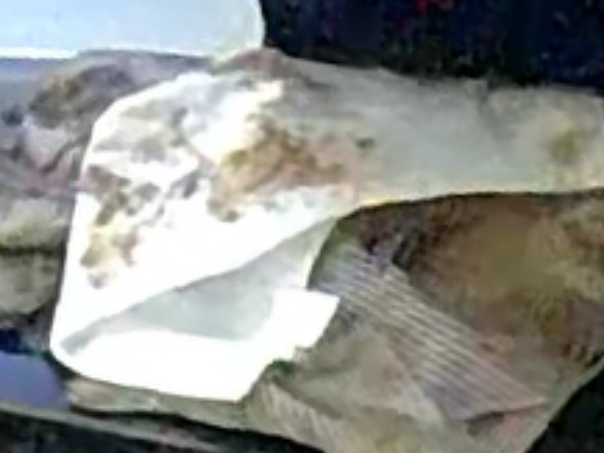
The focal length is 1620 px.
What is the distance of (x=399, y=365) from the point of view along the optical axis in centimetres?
59.1

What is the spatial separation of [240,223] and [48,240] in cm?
7.9

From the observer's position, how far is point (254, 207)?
622mm

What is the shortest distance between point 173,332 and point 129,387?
27mm

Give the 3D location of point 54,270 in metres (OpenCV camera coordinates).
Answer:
(-0.096, 0.017, 0.630)

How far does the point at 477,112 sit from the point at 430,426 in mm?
150

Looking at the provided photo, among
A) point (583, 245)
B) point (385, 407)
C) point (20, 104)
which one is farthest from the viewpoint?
point (20, 104)

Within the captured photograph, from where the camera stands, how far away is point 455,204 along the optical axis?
0.626m

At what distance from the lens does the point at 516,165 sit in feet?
2.168

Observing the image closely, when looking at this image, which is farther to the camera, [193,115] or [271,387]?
[193,115]

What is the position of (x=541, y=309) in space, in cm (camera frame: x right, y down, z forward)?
(9.0, 3.1, 62.1)

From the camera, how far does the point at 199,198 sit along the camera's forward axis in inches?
24.88

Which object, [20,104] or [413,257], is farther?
[20,104]

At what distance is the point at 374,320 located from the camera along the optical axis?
23.51 inches

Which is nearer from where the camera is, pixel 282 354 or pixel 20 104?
pixel 282 354

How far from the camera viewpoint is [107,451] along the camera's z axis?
607 millimetres

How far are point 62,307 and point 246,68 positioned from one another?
0.137 meters

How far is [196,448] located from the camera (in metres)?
0.602

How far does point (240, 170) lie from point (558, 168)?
130mm

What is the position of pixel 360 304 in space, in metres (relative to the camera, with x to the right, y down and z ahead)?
(0.021, 0.028, 0.599)

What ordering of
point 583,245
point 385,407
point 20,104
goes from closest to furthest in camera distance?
point 385,407 < point 583,245 < point 20,104

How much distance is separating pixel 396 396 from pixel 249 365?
5.4 cm

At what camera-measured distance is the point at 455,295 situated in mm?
609
